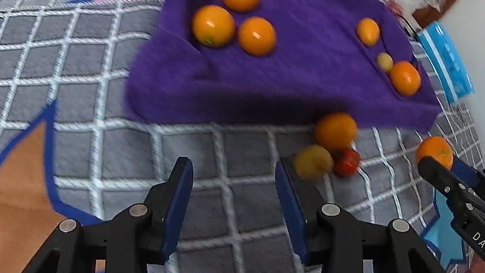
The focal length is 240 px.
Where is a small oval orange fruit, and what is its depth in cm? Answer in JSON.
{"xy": [256, 33], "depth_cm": 19.5}
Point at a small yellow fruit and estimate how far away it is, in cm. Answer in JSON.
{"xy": [313, 160], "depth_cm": 15.9}
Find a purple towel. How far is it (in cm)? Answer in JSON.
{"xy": [320, 71], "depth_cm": 23.3}
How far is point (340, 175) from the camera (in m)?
0.18
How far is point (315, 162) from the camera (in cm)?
15.9
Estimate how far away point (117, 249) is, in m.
0.06
